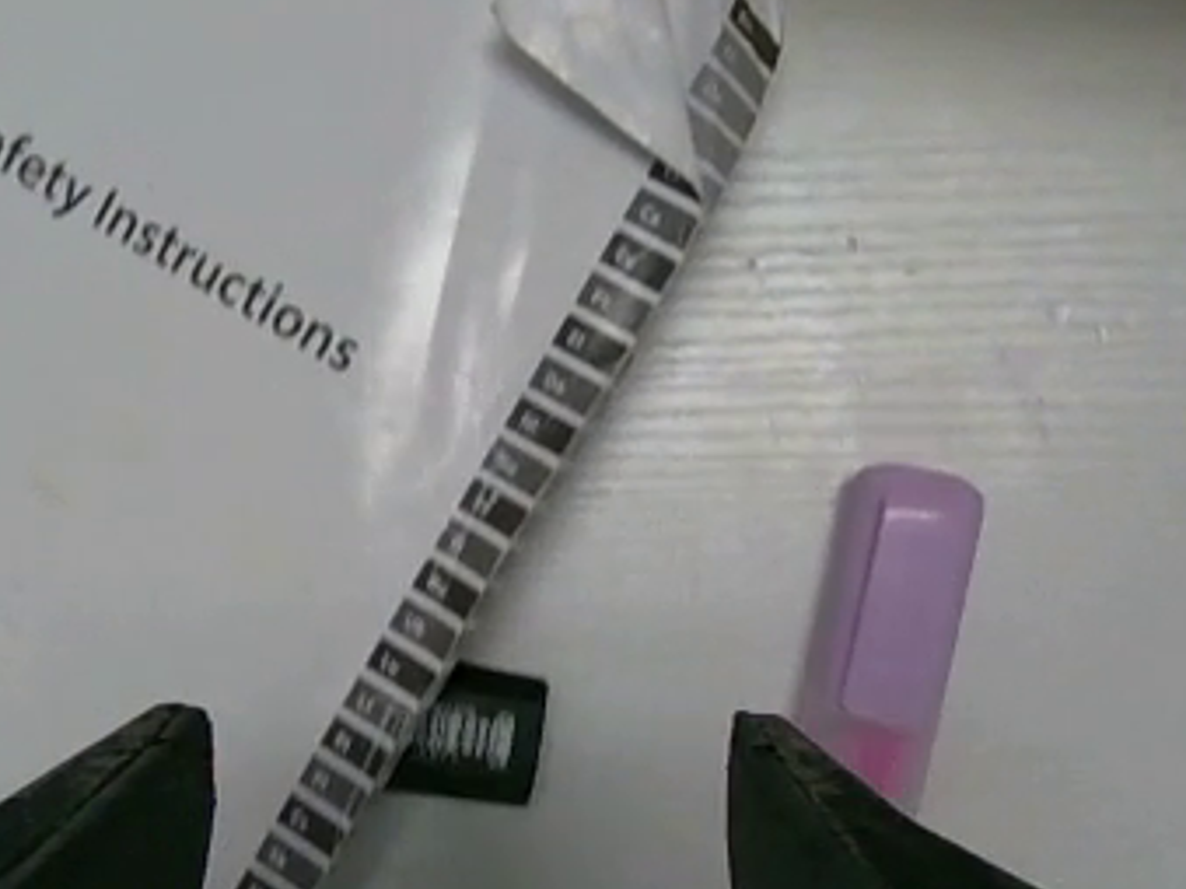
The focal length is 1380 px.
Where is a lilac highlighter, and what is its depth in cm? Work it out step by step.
Pixel: (890, 610)
Edge pixels: (814, 616), (954, 647)
Apparent span = sqrt((954 - 814)^2 + (647 - 616)^2) = 143 px
True span: about 2.5 cm
Distance from the camera = focal length * true span / apparent span = 1380 * 2.5 / 143 = 24.1 cm
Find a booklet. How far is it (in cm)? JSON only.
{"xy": [15, 365], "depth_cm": 23.9}
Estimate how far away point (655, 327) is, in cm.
25.3
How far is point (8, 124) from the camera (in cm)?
23.8
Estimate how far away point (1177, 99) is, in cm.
24.5
